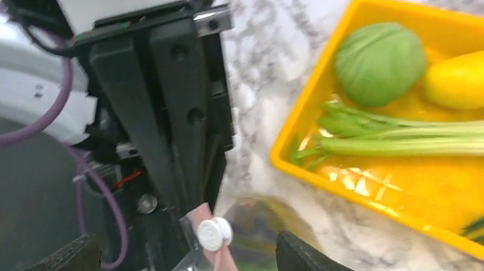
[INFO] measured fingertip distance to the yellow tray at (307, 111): 14.5 inches.
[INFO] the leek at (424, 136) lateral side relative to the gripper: Right.
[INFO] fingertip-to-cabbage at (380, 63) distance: 14.5 inches.
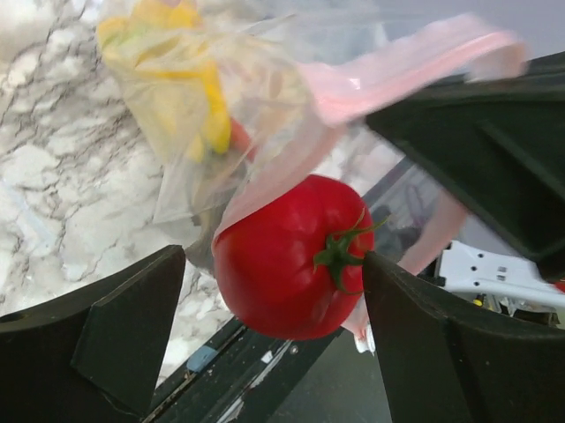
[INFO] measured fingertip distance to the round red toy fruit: 0.4 inches.
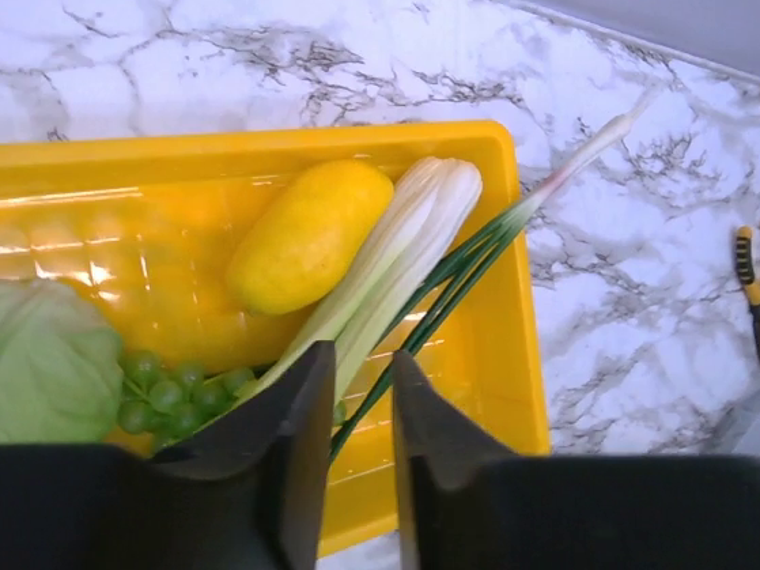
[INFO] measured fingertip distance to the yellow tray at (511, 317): 9.7 inches.
